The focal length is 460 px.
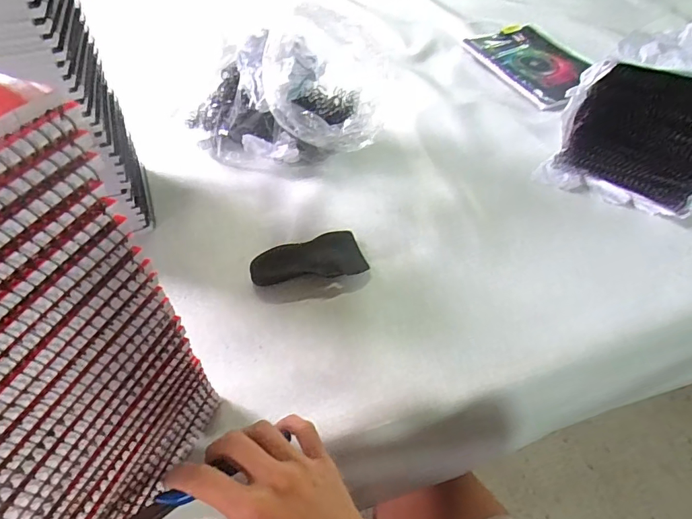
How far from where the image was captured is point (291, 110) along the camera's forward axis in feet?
1.607

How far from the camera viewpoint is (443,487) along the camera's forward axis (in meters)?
0.522

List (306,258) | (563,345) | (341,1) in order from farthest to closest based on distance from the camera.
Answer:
(341,1) > (306,258) > (563,345)

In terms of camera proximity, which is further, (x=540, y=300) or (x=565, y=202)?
(x=565, y=202)

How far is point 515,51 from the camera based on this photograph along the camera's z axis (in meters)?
0.781

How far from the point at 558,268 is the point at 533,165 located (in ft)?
0.585

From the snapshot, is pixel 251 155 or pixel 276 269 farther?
pixel 251 155

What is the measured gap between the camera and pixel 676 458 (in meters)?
1.147

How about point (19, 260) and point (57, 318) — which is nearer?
point (19, 260)

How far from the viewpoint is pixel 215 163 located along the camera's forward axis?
61.2 cm

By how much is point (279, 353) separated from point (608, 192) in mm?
435

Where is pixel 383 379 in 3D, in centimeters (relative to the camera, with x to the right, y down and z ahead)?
(3.3, 10.8, 41.0)

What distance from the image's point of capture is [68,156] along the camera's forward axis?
190mm

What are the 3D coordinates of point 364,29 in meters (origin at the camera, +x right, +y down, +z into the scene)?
(0.033, -0.415, 0.835)

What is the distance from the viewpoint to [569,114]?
1.857ft

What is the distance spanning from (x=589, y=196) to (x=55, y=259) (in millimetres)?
564

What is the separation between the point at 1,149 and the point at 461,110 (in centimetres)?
60.5

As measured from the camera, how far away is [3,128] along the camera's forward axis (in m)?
0.169

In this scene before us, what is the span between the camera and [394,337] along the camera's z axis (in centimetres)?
43.9

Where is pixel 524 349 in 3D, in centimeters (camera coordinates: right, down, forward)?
(16.7, 8.4, 42.9)

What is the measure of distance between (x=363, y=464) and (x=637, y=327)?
1.096 feet

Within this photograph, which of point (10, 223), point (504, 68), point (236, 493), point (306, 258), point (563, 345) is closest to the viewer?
point (10, 223)

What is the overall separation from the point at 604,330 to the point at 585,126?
284mm
